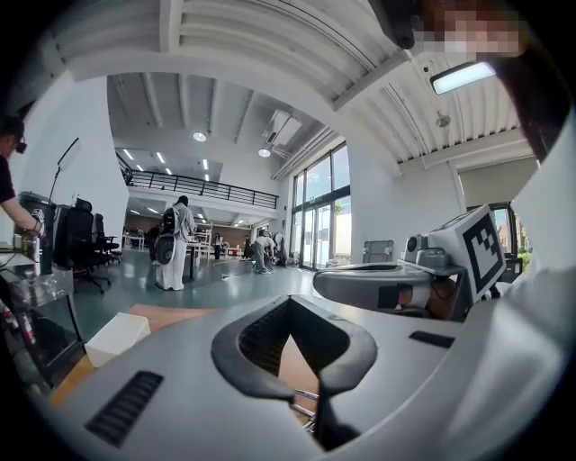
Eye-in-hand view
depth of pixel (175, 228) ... 170 centimetres.
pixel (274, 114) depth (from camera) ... 380 centimetres.
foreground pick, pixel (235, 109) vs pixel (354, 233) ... Pixel (354, 233).
